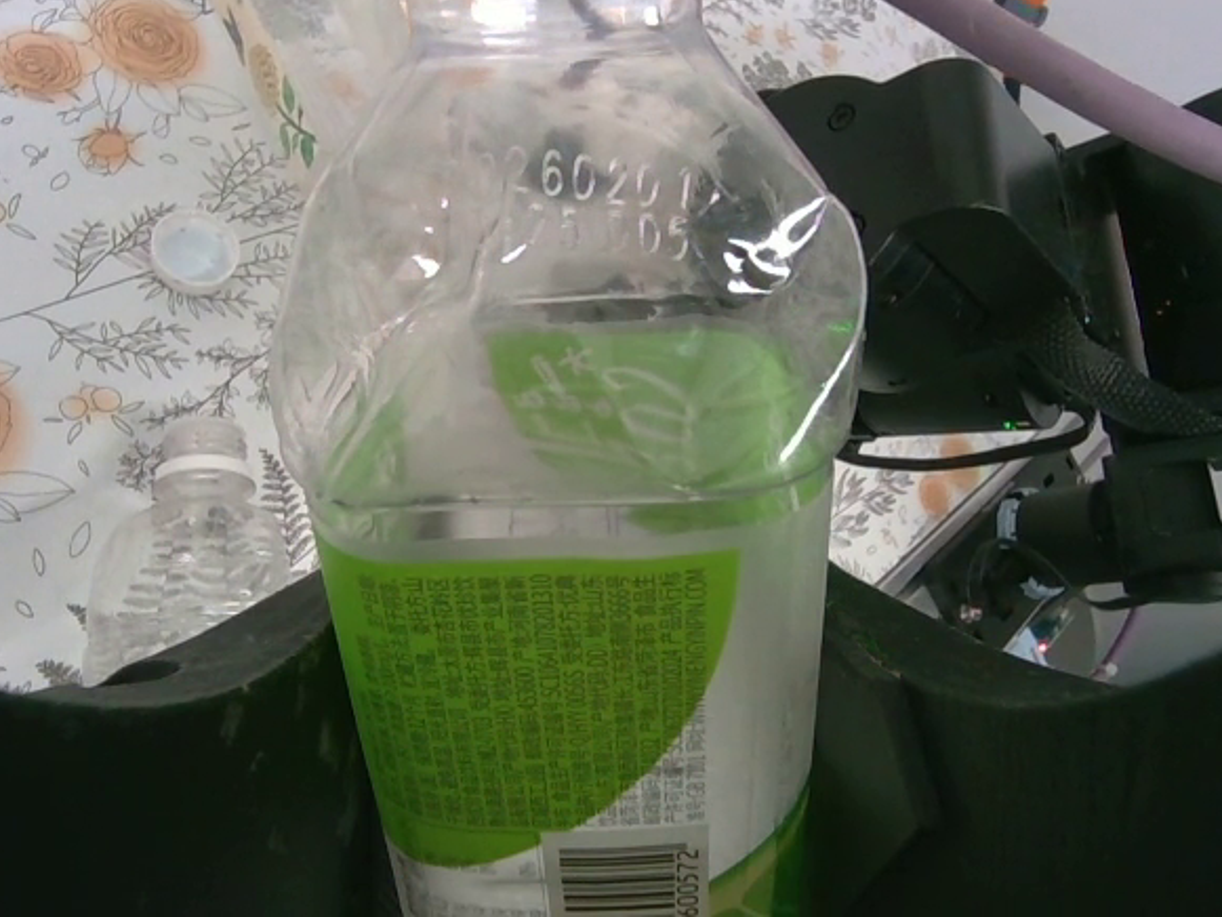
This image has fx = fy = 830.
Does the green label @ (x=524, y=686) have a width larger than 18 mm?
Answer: Yes
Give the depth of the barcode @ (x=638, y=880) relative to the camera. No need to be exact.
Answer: About 8 cm from the camera.
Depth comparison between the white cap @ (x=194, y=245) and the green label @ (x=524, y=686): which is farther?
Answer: The white cap.
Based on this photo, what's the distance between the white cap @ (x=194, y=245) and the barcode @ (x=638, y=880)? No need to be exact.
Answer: Somewhere around 30 cm.
